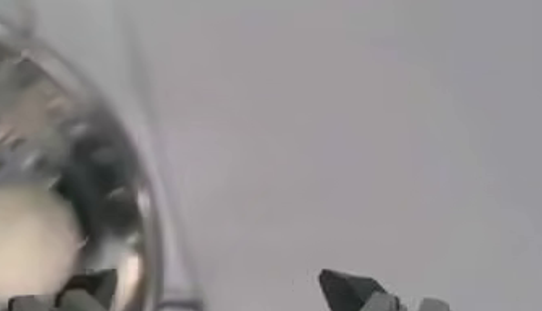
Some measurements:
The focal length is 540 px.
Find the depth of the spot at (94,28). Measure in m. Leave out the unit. 0.421
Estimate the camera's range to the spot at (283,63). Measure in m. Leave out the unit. 0.483
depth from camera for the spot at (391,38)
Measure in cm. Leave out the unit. 42.6
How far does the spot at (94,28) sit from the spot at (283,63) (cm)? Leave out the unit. 16.6
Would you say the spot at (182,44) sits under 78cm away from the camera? Yes
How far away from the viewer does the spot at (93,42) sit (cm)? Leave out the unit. 41.7
